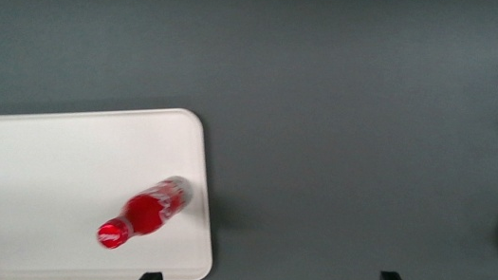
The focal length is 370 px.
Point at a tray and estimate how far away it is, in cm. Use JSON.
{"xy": [62, 172], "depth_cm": 55.6}
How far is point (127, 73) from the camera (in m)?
0.533
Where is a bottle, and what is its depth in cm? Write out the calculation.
Pixel: (155, 205)
Edge pixels: (135, 196), (155, 230)
Apparent size = sqrt((155 - 135)**2 + (230 - 196)**2) = 39 px
Actual size ~ 4.6 cm
Distance from the camera = focal length * actual size / apparent size = 370 * 4.6 / 39 = 43.6 cm
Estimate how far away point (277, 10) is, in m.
0.514
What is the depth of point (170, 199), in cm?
47.2
